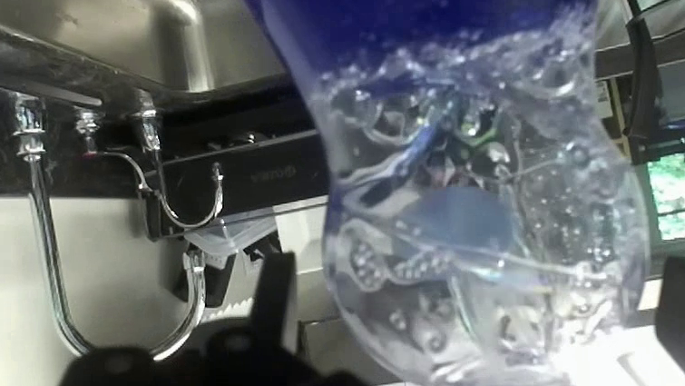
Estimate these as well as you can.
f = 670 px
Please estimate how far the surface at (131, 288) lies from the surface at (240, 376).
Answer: 83 centimeters
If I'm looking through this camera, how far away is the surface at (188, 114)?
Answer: 91 centimeters
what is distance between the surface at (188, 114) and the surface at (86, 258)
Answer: 23 centimeters
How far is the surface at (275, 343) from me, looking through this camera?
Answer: 12 centimeters
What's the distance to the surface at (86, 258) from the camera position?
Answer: 81 centimeters
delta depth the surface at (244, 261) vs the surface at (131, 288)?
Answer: 17 centimeters
